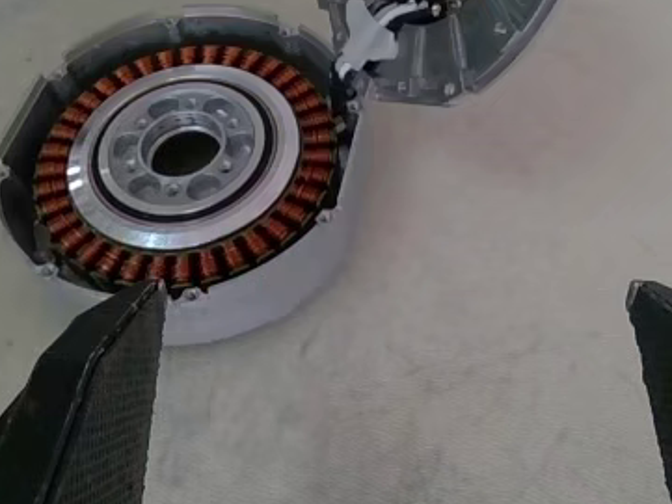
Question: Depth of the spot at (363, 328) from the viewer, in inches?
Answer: 5.7 inches

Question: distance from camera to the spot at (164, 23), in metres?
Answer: 0.153 metres

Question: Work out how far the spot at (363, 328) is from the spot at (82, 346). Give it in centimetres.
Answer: 7.6 centimetres

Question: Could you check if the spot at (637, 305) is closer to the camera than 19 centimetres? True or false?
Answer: True

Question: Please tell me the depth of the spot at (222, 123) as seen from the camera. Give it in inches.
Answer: 5.6 inches

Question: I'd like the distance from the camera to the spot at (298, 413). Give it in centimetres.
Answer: 13.7 centimetres

